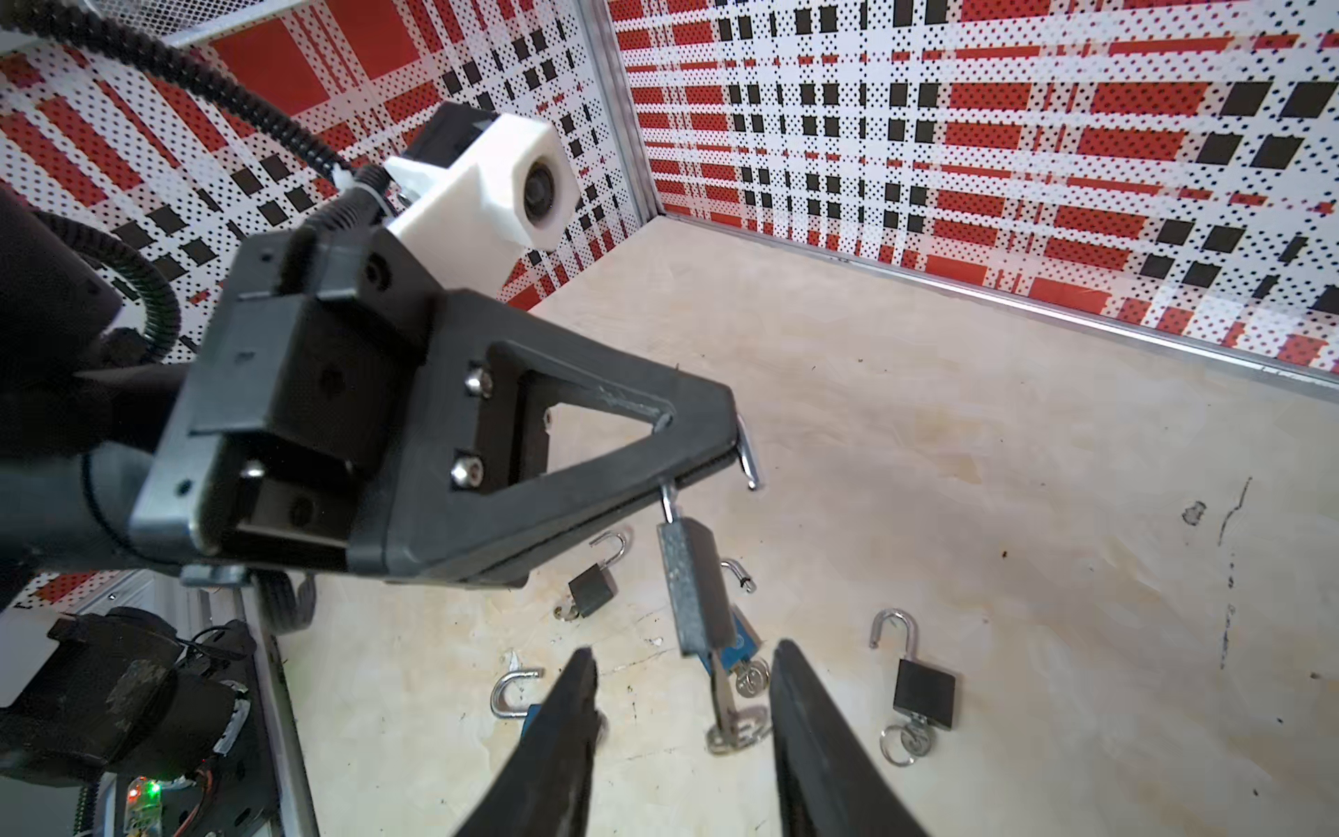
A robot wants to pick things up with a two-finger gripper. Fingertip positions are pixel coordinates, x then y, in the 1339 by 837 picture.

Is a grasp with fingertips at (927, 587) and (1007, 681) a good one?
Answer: No

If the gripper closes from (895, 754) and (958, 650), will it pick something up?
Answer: Yes

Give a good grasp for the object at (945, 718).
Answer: [[876, 676], [971, 713]]

